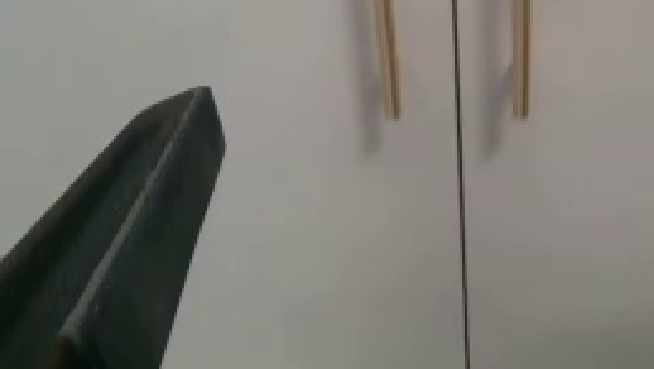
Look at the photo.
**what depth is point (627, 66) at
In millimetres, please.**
It's 474 mm away.

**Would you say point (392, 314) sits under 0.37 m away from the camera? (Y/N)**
N

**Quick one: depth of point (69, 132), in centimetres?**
It's 57.1 cm away.

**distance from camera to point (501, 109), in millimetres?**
507 mm from the camera.

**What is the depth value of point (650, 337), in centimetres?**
The camera is 61.0 cm from point (650, 337).

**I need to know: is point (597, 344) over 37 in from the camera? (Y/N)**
N

